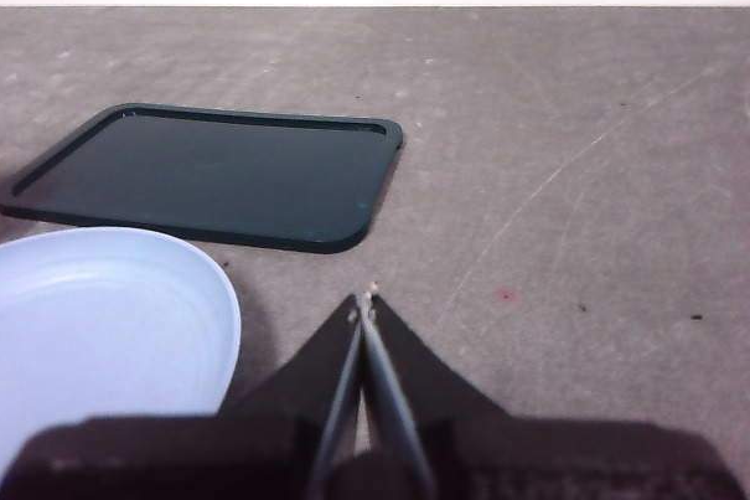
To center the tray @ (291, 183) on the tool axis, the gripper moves 0.05 m left and 0.06 m down.
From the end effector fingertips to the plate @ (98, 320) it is 0.23 m.
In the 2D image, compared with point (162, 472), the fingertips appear higher.
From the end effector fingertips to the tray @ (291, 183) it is 0.27 m.
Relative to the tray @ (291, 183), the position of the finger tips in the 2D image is lower.
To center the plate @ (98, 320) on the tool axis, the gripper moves 0.14 m left and 0.09 m down.
